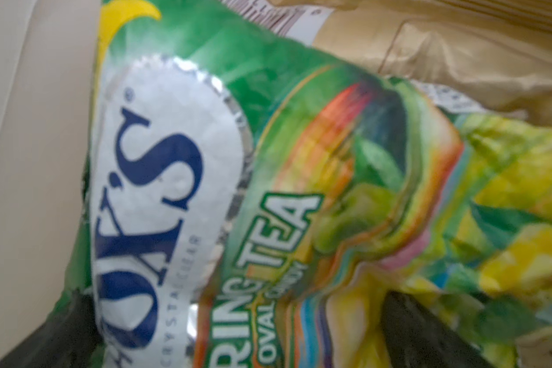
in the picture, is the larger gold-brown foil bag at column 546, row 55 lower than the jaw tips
no

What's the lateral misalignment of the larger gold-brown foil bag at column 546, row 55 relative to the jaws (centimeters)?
8.4 cm to the right

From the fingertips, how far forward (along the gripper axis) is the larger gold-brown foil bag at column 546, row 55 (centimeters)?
1.9 cm

